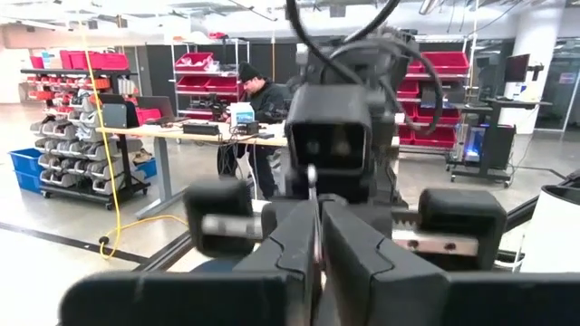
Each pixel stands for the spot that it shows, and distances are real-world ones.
> What distance separates the spot at pixel 62,126 from the spot at pixel 548,248?
3.34 meters.
> How much distance separates the camera from the spot at pixel 62,126?
2.64 meters.
> What's the distance from my viewpoint to the spot at pixel 448,54?
3.48 meters.
> How far is the spot at pixel 350,23 from me, looking through this camera?
4.60 meters.
